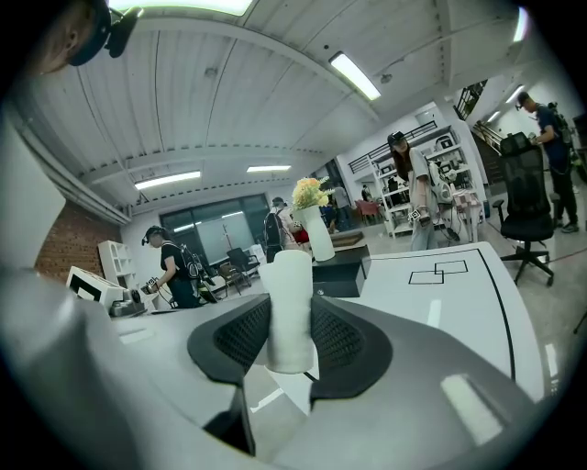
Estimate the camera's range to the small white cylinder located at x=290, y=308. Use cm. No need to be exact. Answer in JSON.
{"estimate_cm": 10}
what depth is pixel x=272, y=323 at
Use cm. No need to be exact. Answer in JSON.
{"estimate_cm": 10}
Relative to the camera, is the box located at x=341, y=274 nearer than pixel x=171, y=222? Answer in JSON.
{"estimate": true}
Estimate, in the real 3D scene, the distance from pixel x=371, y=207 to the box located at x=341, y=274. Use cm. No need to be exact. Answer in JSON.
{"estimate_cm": 470}
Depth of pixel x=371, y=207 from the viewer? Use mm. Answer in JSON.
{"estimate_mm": 4356}
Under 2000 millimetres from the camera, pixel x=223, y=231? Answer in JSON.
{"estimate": false}
